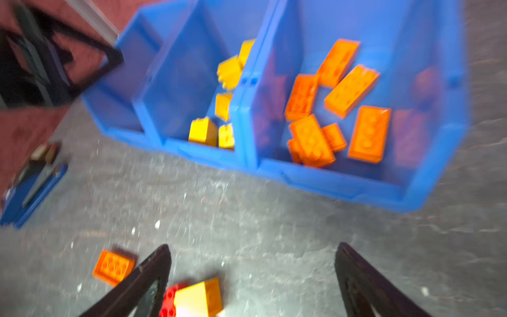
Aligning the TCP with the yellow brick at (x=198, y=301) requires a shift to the left.
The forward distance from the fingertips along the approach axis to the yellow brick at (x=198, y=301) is 0.042 m.
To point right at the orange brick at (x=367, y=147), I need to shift 0.137 m to the right and 0.001 m up.
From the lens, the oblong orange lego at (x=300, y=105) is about 0.248 m away.
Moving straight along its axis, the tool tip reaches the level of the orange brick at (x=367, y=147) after 0.124 m.
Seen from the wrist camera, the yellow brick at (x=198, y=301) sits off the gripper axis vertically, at 0.129 m down.
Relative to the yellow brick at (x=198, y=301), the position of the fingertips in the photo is higher.
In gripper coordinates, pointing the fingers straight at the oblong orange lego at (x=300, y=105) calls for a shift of 0.072 m to the right and 0.033 m up.
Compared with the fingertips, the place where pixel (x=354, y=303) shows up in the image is lower.
